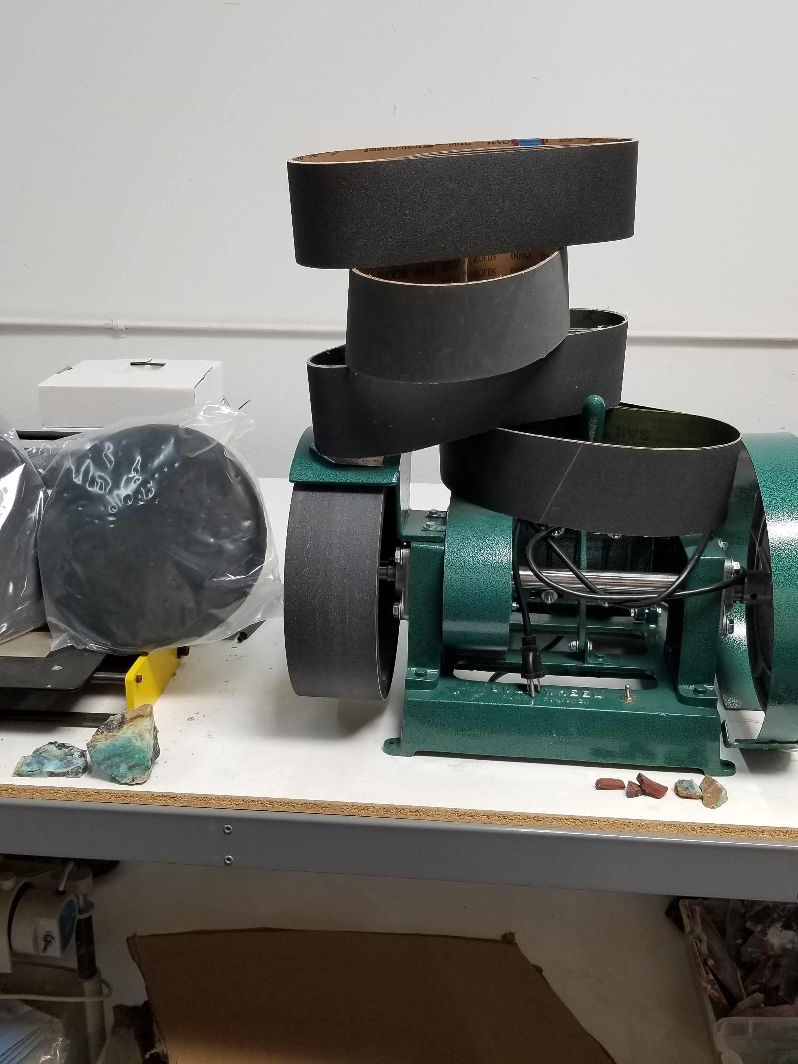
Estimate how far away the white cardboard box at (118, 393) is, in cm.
182.9
